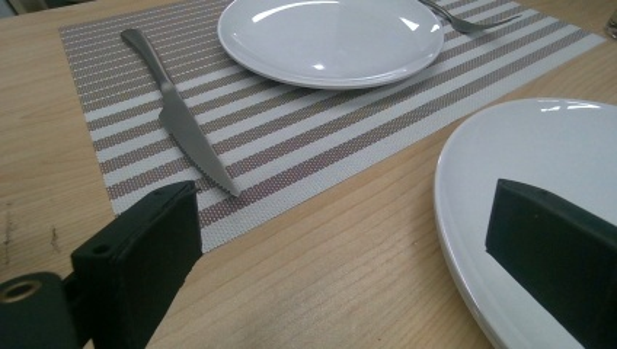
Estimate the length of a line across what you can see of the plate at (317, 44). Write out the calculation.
Real span ≈ 18.3 cm
Edge pixels: (221, 44), (443, 44)
Span in the image = 443 - 221 = 222 px
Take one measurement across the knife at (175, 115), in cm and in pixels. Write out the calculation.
Real span ≈ 1.9 cm
Edge pixels: (163, 123), (187, 109)
Span in the image = √((187 - 163)² + (123 - 109)²) = 28 px
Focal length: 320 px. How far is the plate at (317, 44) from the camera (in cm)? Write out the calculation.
Distance = focal length · real span / span in the image = 320 · 18.3 / 222 = 26.4 cm
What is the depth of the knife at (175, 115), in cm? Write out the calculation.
Distance = focal length · real span / span in the image = 320 · 1.9 / 28 = 21.7 cm
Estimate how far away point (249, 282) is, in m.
0.15
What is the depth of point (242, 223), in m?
0.17
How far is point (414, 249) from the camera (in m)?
0.17
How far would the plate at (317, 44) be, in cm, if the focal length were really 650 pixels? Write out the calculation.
Distance = focal length · real span / span in the image = 650 · 18.3 / 222 = 53.6 cm
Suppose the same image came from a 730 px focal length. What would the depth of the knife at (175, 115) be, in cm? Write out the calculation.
Distance = focal length · real span / span in the image = 730 · 1.9 / 28 = 49.5 cm
